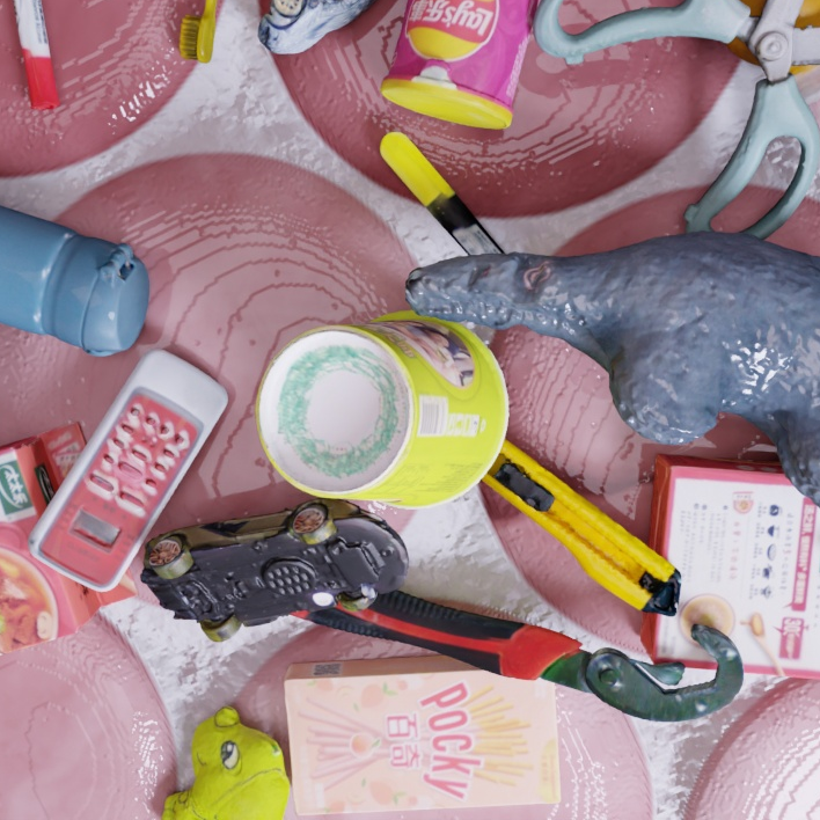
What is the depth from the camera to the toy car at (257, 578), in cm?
58.9
